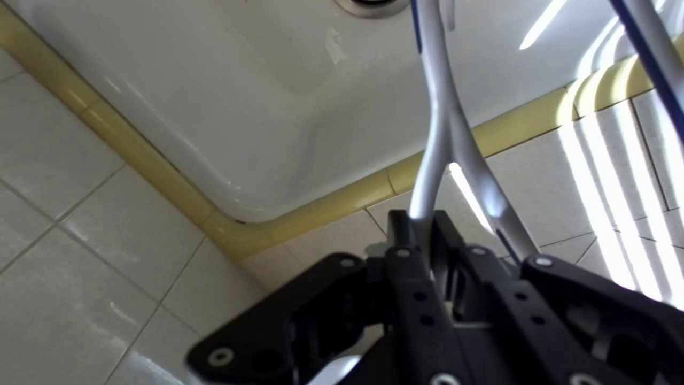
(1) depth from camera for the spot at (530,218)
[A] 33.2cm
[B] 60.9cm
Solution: A
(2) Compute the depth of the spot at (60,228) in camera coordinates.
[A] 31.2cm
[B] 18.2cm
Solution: A
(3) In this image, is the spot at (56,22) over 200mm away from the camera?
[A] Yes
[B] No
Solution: A
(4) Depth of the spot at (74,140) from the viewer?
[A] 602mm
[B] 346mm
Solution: B
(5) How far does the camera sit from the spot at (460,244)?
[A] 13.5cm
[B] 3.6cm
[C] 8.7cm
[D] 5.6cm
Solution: A
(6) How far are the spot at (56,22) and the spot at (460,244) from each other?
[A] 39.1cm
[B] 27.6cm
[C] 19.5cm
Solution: A
